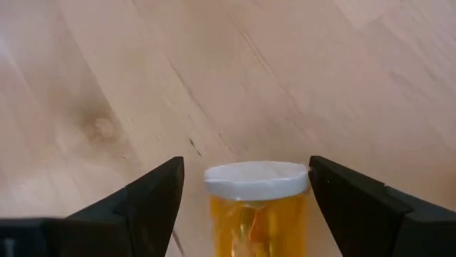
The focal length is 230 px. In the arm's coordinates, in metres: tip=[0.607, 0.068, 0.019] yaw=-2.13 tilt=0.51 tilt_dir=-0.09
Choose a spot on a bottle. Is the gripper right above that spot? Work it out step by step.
Bottle: at (257, 203)
Spot straight below the gripper: (250, 167)
Gap right in the image ≈ 0.005 m
Gap up in the image ≈ -0.013 m
Image right, in the arm's axes = (cos(yaw), sin(yaw)) = (cos(-2.13), sin(-2.13)) = (-0.531, -0.848)
Image up, in the arm's axes = (-sin(yaw), cos(yaw)) = (0.848, -0.531)
Move = gap right × image right + gap up × image up = 0.005 × (-0.531, -0.848) + (-0.013) × (0.848, -0.531) = (-0.014, 0.003) m
Goal = tip + move = (0.607, 0.068) + (-0.014, 0.003) = (0.593, 0.071) m
Length of the move = √((-0.014)² + 0.003²) = 0.014 m
Lined up (within 0.02 m)? 0.014 < 0.02, so yes
